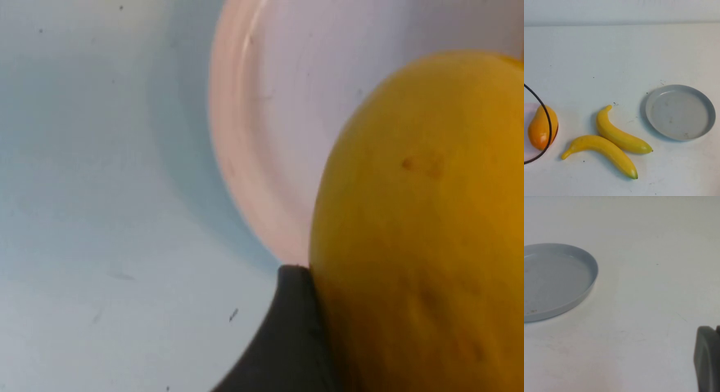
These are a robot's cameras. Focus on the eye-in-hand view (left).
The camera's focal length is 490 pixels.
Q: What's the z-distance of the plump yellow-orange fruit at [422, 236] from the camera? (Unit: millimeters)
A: Approx. 77mm
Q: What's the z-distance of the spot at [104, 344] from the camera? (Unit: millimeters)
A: Approx. 251mm
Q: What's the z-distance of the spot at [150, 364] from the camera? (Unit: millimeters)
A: Approx. 249mm
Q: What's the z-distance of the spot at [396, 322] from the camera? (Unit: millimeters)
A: Approx. 77mm
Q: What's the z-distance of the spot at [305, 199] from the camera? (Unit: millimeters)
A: Approx. 229mm
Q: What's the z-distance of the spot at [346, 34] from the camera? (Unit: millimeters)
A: Approx. 220mm
